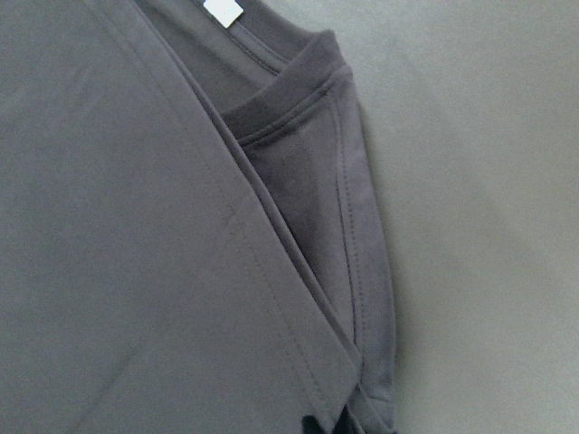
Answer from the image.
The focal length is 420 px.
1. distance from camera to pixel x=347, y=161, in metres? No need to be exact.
0.19 metres
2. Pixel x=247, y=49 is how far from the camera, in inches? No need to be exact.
8 inches
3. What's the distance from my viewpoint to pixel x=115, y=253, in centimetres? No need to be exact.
20 centimetres
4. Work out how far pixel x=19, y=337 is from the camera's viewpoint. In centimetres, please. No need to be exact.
20 centimetres
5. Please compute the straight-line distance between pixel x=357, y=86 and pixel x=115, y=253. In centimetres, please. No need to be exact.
14 centimetres
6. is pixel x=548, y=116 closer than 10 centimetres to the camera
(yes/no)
no
